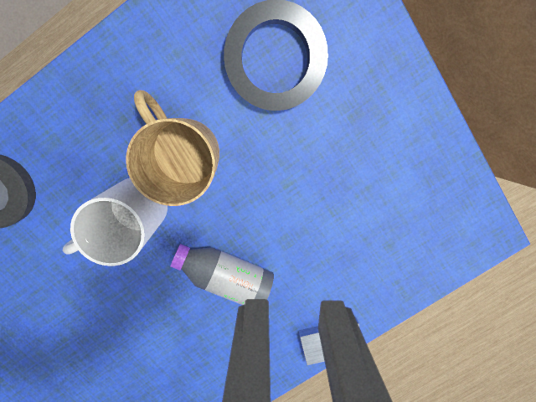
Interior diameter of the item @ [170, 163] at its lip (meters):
0.08
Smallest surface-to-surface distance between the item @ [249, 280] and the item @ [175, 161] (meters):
0.07
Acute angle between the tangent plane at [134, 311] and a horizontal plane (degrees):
0
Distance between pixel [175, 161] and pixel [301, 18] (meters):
0.22
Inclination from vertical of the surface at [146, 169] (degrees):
2
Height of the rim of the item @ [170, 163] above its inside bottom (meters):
0.09
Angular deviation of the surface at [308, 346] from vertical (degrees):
90
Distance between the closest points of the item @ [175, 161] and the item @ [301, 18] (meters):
0.05
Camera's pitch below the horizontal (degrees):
75
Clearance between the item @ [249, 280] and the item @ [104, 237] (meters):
0.03
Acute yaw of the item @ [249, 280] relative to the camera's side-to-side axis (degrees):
25
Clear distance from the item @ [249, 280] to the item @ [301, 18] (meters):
0.18
